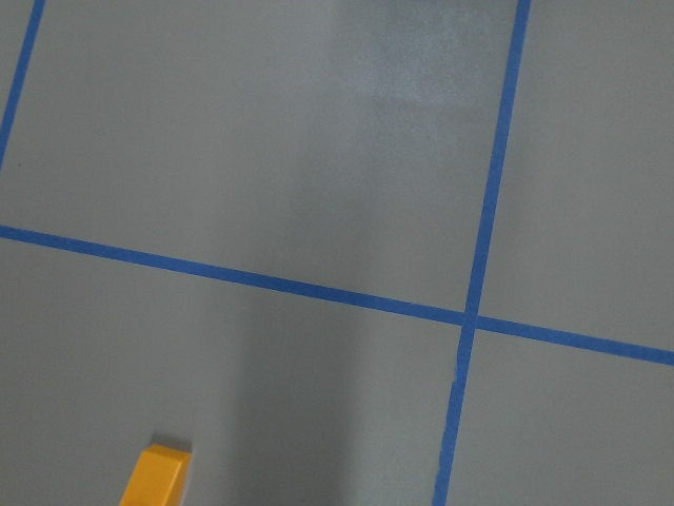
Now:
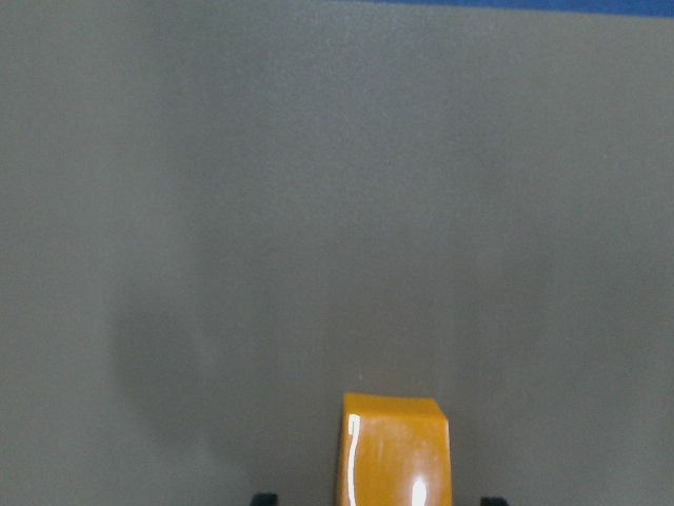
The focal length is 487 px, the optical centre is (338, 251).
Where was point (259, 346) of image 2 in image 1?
[122, 416]
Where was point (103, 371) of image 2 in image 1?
[56, 416]
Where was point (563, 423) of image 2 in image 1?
[249, 477]
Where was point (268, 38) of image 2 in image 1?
[149, 283]
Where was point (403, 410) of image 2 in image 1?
[167, 456]
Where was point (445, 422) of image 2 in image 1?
[180, 462]
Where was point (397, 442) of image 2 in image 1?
[157, 468]
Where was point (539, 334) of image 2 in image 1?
[244, 433]
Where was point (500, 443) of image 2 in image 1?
[219, 481]
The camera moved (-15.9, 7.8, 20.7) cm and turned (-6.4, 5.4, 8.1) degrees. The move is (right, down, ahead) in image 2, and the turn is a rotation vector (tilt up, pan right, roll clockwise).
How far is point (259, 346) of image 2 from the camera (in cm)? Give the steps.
Match in image 1: (122, 416)
Lens distortion: small
With the camera's turn undone = (122, 416) rotated by (6.4, -5.4, -8.1) degrees = (96, 395)
Shift in x = 96 − 259 = -163 px
Pixels from centre = 96 − 338 = -242 px
Depth = (focal length × move right − pixels from centre × move ahead) / shift = (487 × (-15.9) − (-242) × 20.7) / (-163) = (-7743.3 − (-5009.4)) / (-163) = -2733.9 / (-163) = 16.8 cm
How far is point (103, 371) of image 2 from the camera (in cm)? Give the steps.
Match in image 1: (56, 416)
Lens distortion: small
With the camera's turn undone = (56, 416) rotated by (6.4, -5.4, -8.1) degrees = (27, 407)
Shift in x = 27 − 103 = -76 px
Pixels from centre = 27 − 338 = -311 px
Depth = (focal length × move right − pixels from centre × move ahead) / shift = (487 × (-15.9) − (-311) × 20.7) / (-76) = (-7743.3 − (-6437.7)) / (-76) = -1305.6 / (-76) = 17.2 cm
